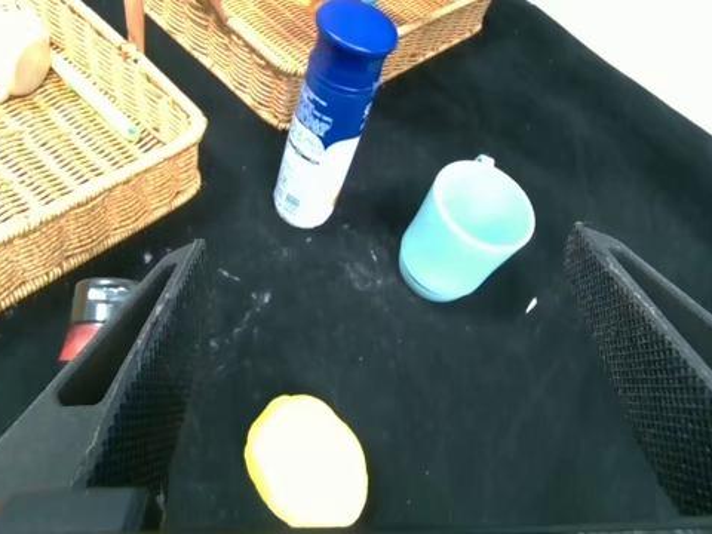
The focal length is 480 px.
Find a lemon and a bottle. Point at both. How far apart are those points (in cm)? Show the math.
Lemon: at (304, 457), depth ≈ 25.8 cm
Bottle: at (356, 42), depth ≈ 26.4 cm
Offset across the image ≈ 22.9 cm
Depth offset = 26.4 - 25.8 = 0.6 cm
Total distance = sqrt(offset across the image^2 + depth offset^2) = sqrt(22.9^2 + 0.6^2) = 22.9 cm
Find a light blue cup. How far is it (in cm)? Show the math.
Position in the image: (469, 214)
Opposite edges: (407, 282), (511, 178)
Apparent size = sqrt((511 - 407)^2 + (282 - 178)^2) = 147 px
Physical size ≈ 11.3 cm
Distance = focal length * physical size / apparent size = 480 * 11.3 / 147 = 36.9 cm
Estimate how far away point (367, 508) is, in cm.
29.9
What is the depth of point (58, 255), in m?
0.310
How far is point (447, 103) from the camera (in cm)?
55.3
